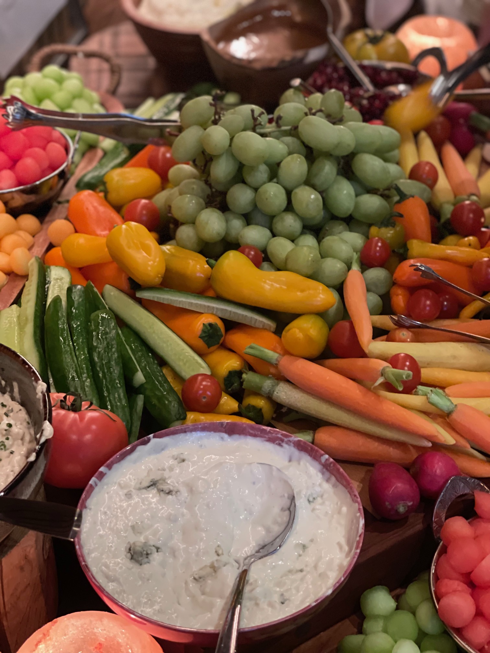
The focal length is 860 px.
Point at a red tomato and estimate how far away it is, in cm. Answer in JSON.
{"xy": [81, 441], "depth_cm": 48.6}
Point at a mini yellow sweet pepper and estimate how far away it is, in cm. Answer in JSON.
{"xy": [136, 253], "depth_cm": 57.1}
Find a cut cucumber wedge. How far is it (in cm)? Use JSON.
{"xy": [209, 306], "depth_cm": 57.9}
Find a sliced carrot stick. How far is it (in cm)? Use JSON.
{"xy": [358, 303], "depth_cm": 56.1}
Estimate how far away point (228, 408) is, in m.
0.551
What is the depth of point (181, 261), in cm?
58.9
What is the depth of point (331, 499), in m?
0.467
